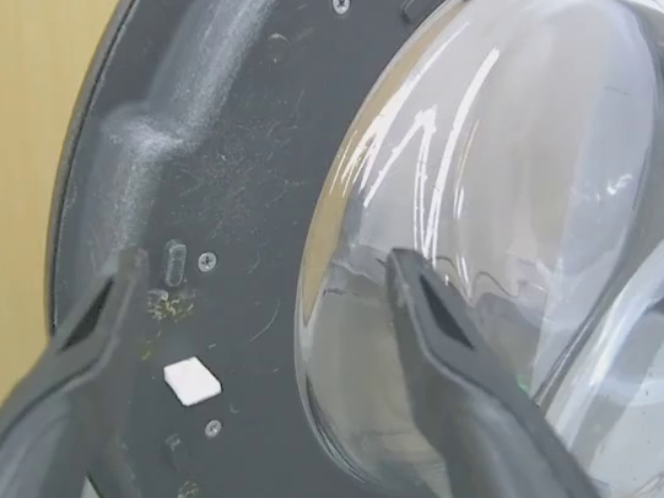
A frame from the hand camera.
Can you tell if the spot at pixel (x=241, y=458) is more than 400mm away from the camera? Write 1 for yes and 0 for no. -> 0
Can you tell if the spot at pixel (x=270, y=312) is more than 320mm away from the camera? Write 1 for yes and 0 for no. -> 0
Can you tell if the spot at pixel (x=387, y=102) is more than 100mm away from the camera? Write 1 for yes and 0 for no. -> 1
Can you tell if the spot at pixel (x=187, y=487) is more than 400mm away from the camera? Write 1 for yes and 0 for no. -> 0
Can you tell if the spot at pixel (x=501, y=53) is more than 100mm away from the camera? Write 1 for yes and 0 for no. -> 1
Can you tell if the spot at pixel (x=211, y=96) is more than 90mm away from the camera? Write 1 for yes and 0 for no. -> 1
